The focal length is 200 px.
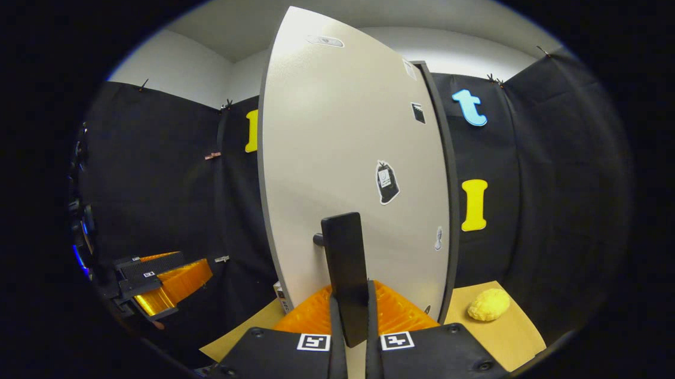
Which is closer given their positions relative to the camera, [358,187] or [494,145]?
[358,187]

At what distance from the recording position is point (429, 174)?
28.1 cm

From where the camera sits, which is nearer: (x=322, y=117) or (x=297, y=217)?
(x=297, y=217)

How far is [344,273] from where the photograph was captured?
11.9 centimetres

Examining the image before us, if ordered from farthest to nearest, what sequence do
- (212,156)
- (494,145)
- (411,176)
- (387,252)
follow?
(212,156)
(494,145)
(411,176)
(387,252)

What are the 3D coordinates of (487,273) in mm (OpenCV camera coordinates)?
(895, 567, 781)

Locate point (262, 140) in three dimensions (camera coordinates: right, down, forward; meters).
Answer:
(-0.053, -0.039, 0.123)

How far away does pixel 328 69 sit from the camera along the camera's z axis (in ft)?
0.540

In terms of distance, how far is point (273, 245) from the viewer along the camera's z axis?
12.1 cm

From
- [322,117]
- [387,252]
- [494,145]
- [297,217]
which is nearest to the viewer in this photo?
[297,217]

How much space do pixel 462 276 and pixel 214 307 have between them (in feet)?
5.058

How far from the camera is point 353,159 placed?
0.177 meters

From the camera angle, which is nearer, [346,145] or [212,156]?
[346,145]

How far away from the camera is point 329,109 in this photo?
6.40 inches

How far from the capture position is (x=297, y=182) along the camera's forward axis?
139mm

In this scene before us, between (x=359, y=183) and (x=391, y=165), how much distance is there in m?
0.061

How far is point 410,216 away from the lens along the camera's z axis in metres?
0.234

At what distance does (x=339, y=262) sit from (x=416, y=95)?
0.328 metres

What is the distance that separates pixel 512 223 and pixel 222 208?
1596mm

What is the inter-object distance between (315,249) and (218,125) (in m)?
1.144

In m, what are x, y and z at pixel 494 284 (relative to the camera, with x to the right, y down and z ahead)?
(0.762, 0.528, 0.583)

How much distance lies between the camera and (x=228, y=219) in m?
0.876

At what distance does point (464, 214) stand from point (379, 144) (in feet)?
2.885
